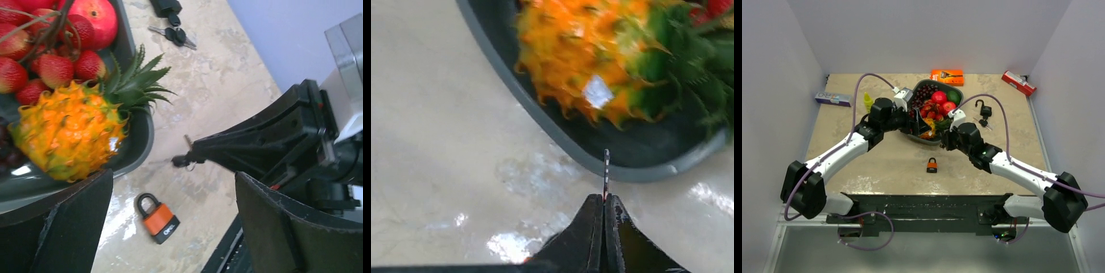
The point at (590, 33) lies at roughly 20.4 centimeters from the camera.
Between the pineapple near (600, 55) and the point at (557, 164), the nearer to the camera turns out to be the pineapple near (600, 55).
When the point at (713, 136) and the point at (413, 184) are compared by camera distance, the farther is the point at (413, 184).
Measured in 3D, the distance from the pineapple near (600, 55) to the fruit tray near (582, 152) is 5.9 centimeters.
